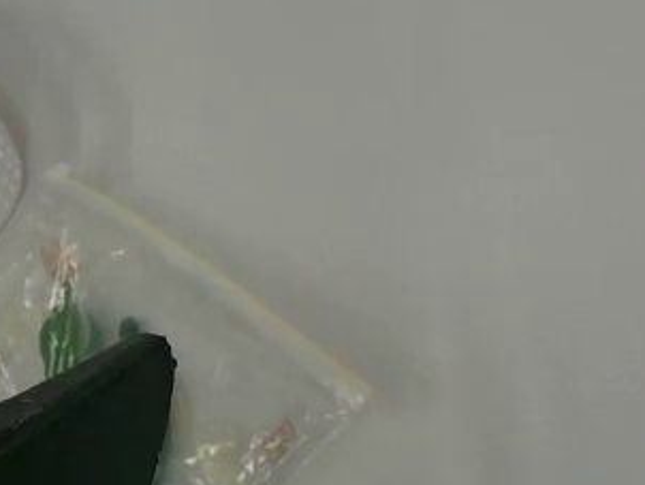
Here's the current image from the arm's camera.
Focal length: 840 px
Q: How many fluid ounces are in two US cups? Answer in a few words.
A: 16 fluid ounces
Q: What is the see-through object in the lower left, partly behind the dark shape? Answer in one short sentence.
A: It is a clear plastic bag with a yellowish strip along its top edge.
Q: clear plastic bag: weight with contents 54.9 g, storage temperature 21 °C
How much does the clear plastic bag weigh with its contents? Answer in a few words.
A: 54.9 g
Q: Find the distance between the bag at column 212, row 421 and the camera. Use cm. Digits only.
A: 47.2
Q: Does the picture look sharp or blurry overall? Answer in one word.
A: Blurry
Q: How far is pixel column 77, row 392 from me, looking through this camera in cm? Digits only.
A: 11.6
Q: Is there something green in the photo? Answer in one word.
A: Yes
